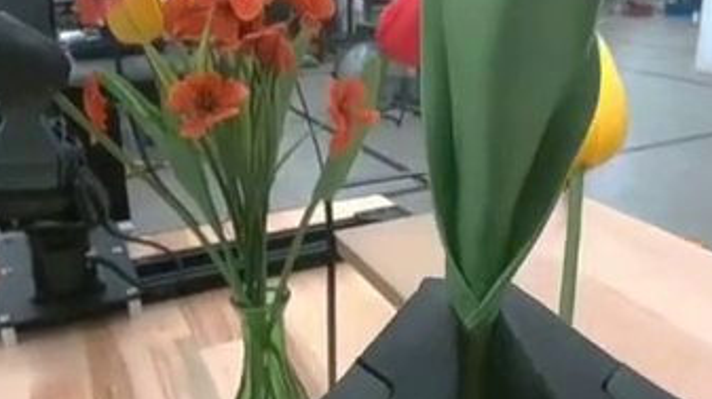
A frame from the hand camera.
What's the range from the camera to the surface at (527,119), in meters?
0.091
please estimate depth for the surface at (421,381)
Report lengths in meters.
0.070
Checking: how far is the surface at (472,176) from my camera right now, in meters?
0.095
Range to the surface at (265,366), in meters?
0.429
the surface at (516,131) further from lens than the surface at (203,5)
No
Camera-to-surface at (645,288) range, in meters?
0.371
